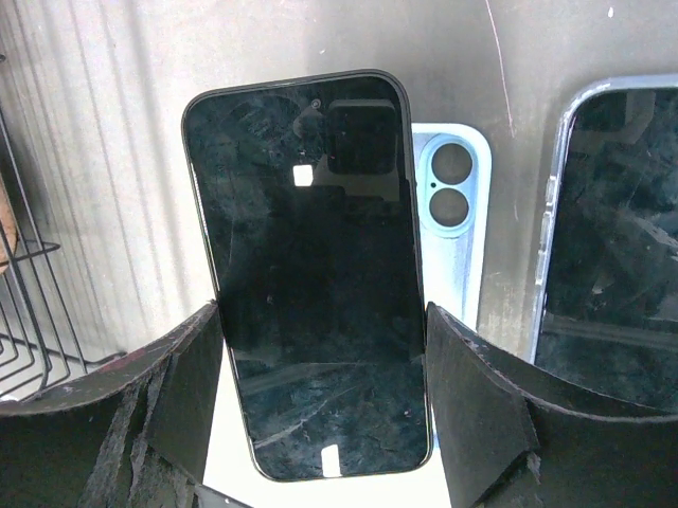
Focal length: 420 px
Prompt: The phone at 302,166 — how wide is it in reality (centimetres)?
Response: Approximately 6.8 centimetres.

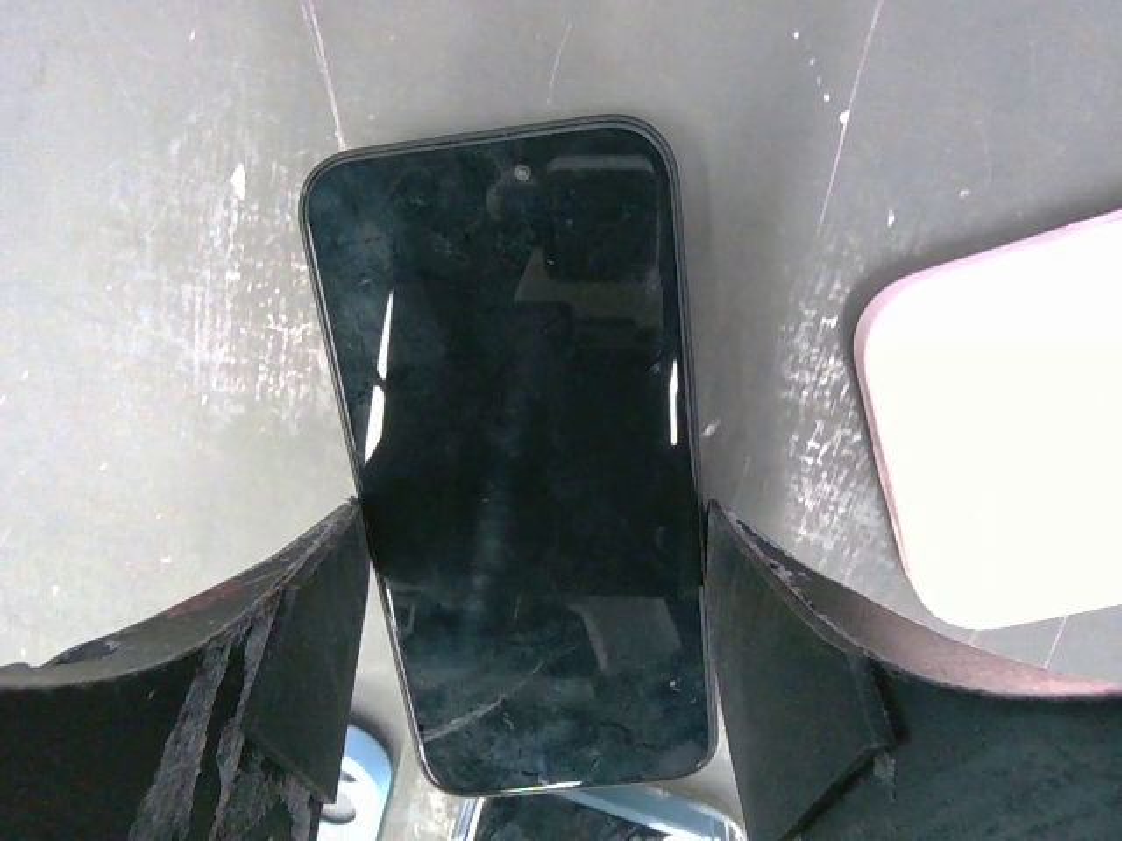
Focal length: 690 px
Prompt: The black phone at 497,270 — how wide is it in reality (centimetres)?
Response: Approximately 6.9 centimetres.

